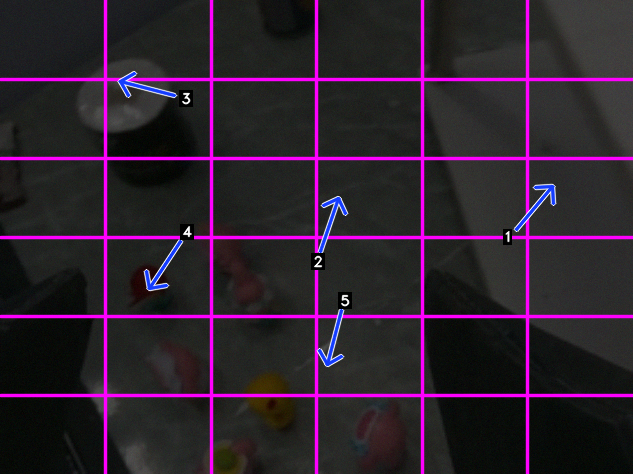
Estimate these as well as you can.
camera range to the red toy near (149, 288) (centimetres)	59.5
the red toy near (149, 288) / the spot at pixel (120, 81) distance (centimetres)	21.9
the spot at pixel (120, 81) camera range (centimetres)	64.7
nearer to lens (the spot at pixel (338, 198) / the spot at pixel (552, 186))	spot at pixel (552, 186)
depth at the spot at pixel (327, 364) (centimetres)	59.0
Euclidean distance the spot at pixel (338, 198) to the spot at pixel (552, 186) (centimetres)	20.8
